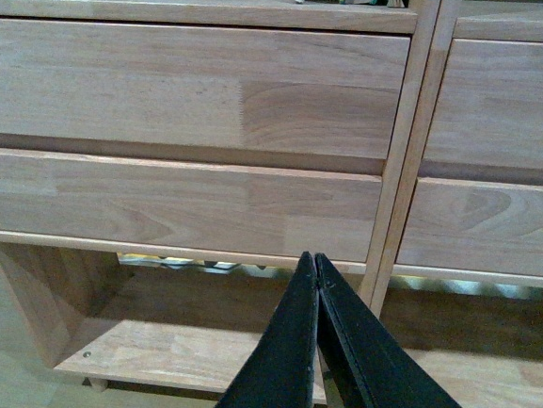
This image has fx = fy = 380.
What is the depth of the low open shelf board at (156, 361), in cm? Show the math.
Real size ≈ 12.9 cm
Edge pixels: (154, 384), (160, 323)
Size in pixels = √((160 − 154)² + (384 − 323)²) = 61 px
Distance = focal length × real size / size in pixels = 380 × 12.9 / 61 = 80.4 cm
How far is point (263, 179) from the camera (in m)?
0.44
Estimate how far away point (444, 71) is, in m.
0.36
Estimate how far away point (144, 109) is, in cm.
41.0
